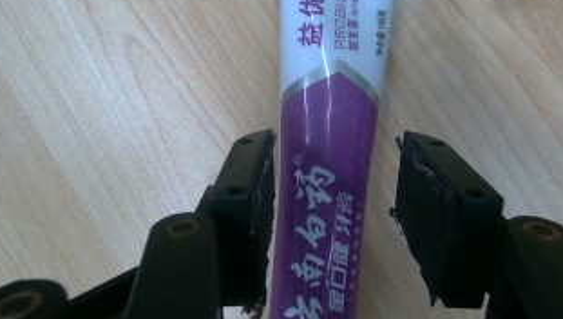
Operator: Give a pixel on a toothpaste tube, and its distance along the optical axis in inches.
Robot: x=330, y=154, 4.8 in
Operator: Estimate the distance that separates the spot at x=145, y=301 and the spot at x=446, y=102. Give it in inches.
Robot: 5.0 in
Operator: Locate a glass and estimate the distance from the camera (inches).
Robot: not in the image
